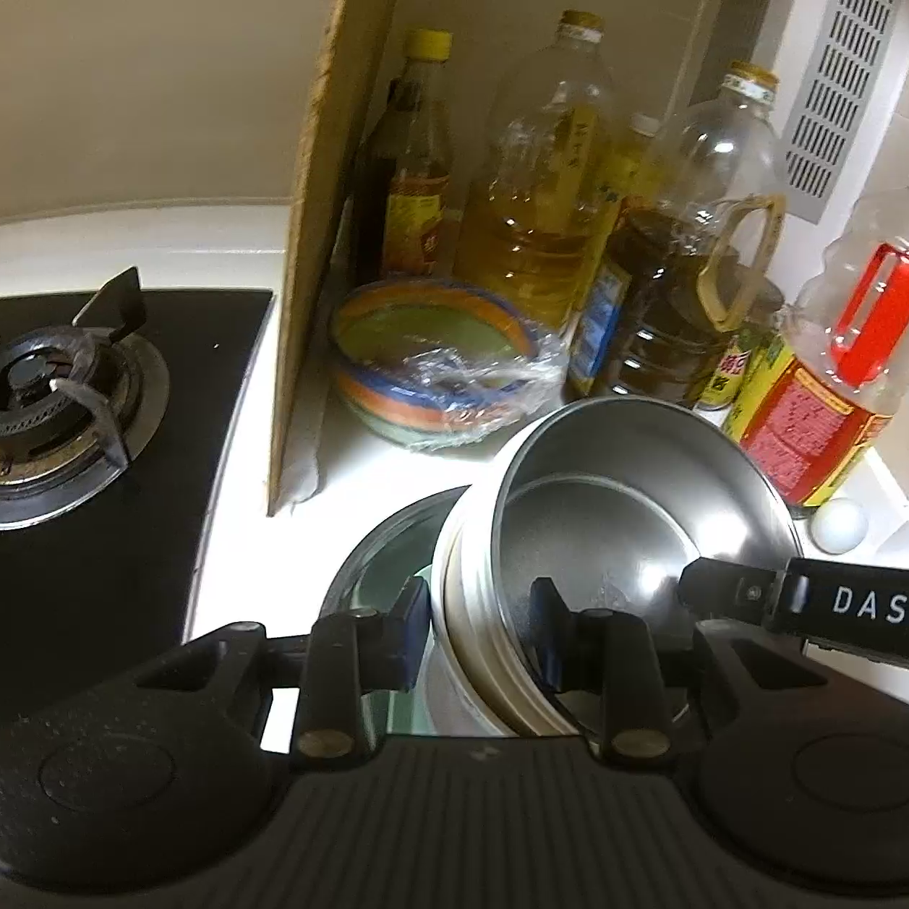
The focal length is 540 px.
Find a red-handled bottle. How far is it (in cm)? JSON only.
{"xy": [857, 340], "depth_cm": 27.6}
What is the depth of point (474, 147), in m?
0.392
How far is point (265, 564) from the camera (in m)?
0.279
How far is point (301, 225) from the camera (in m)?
0.179
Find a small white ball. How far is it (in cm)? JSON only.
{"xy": [839, 527], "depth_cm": 34.4}
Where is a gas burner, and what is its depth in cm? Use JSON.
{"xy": [42, 405], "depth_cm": 25.7}
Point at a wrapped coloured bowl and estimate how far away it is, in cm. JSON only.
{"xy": [435, 361], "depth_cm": 29.3}
